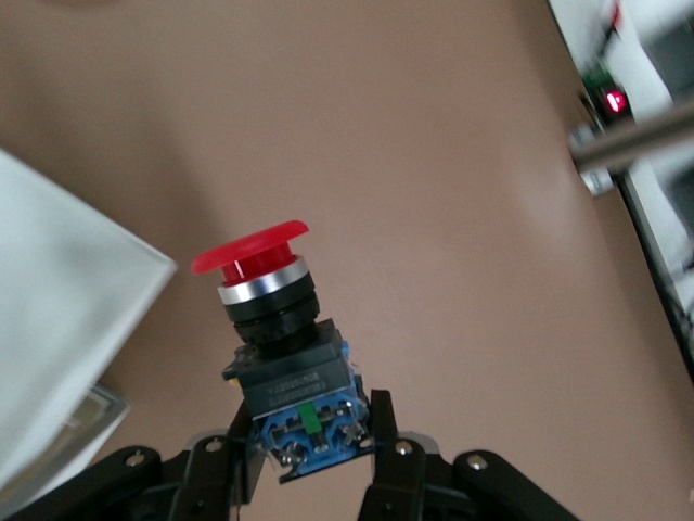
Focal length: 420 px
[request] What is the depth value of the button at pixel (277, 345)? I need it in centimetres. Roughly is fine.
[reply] 13
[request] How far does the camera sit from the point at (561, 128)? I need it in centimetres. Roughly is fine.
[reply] 50
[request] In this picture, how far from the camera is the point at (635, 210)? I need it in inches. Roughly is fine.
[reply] 20
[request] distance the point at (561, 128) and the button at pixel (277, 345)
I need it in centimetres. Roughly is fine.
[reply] 50
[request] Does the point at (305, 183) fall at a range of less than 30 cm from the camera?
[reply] no
